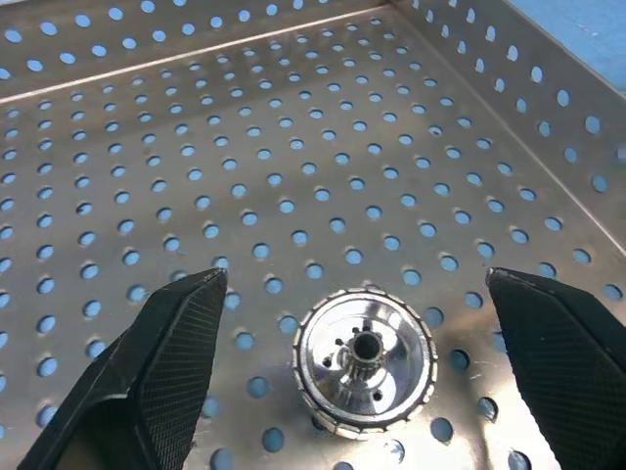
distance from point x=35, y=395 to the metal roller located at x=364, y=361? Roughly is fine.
My estimate is 12 cm.
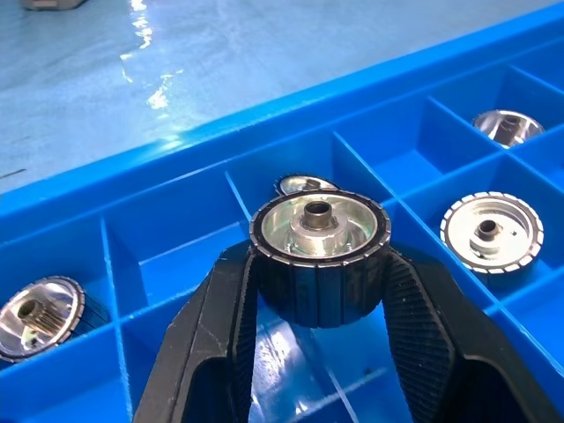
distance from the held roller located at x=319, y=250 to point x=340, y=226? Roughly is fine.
My estimate is 1 cm.
